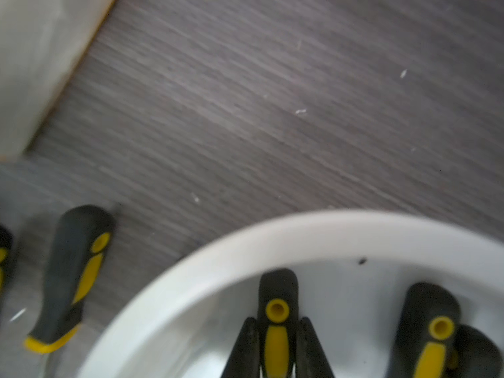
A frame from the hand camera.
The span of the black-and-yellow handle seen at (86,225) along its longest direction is 0.062 metres.
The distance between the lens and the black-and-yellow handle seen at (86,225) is 0.085 metres.
